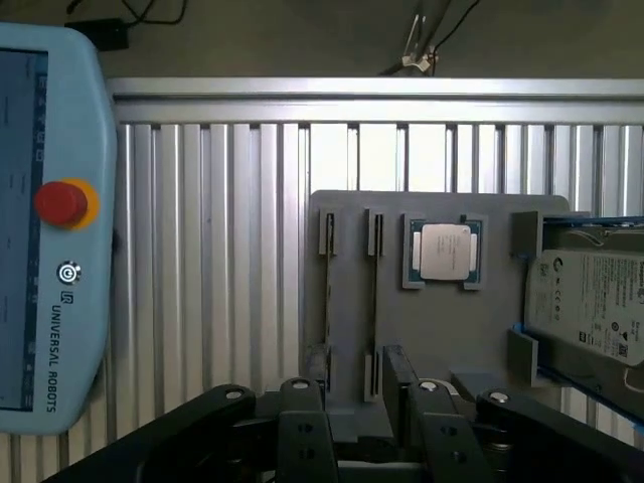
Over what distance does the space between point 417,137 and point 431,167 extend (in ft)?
0.089

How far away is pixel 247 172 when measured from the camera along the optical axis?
0.323 m

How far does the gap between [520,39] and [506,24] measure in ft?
0.197

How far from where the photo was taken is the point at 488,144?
0.321 m

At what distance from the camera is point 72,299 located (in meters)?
0.282

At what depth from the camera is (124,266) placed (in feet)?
1.061

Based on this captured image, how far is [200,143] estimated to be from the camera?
32.4cm

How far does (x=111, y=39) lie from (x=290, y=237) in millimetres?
1205

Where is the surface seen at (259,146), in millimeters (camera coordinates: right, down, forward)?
(-51, -82, 324)

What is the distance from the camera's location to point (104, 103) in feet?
0.922

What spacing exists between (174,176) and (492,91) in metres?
0.267

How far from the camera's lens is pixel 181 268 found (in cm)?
32.5

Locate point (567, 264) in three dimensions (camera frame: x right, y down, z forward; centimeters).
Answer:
(16.3, 1.2, 26.0)

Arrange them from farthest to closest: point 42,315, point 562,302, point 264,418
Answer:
point 42,315
point 562,302
point 264,418

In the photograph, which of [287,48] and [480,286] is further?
[287,48]

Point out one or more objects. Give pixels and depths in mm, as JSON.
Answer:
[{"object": "CPU", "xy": [442, 251], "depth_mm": 300}, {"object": "teach pendant", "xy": [50, 231], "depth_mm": 281}, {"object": "ram", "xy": [328, 296], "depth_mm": 310}, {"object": "hard drive", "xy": [593, 303], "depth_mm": 234}, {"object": "grey fixture tray", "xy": [442, 333], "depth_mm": 315}]

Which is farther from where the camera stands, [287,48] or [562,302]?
[287,48]

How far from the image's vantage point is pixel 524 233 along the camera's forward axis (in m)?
0.293
